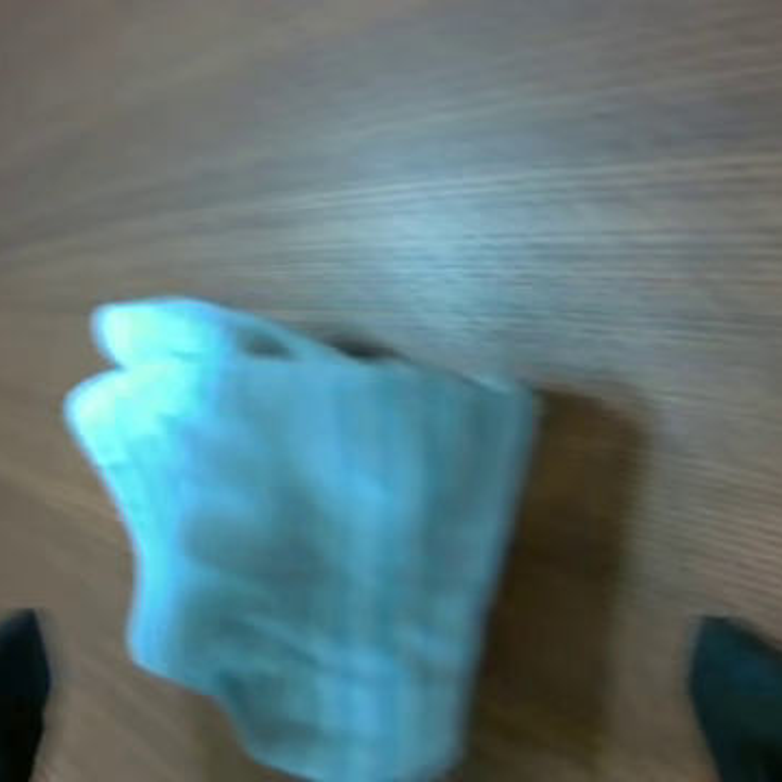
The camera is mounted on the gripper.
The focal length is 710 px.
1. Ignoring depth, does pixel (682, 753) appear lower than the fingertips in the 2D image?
yes
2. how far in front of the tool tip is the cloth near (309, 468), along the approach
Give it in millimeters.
66
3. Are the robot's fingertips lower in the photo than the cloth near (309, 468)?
yes
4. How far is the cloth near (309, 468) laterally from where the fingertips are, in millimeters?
18 to the left
